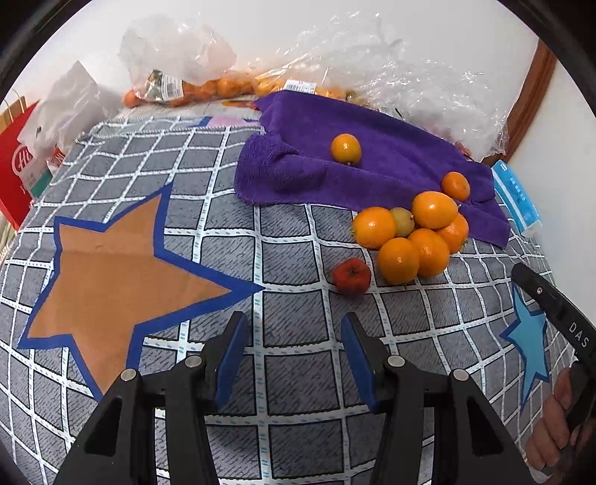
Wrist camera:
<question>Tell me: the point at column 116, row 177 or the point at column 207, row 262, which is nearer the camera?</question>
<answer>point at column 207, row 262</answer>
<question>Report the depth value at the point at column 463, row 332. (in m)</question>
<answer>0.145</answer>
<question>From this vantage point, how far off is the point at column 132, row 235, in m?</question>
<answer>0.135</answer>
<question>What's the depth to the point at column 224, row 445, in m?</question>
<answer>0.081</answer>
